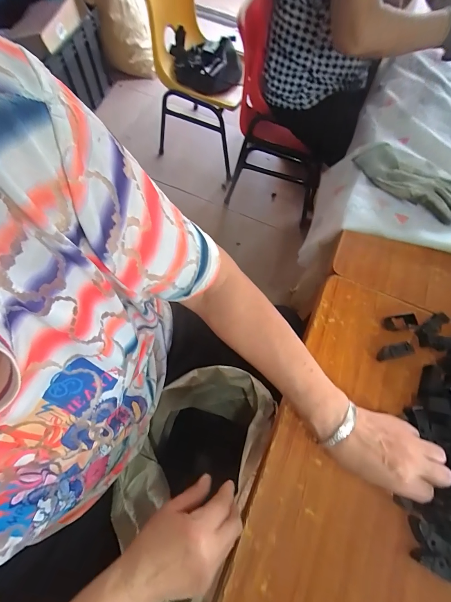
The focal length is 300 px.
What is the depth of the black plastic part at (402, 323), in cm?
45.9
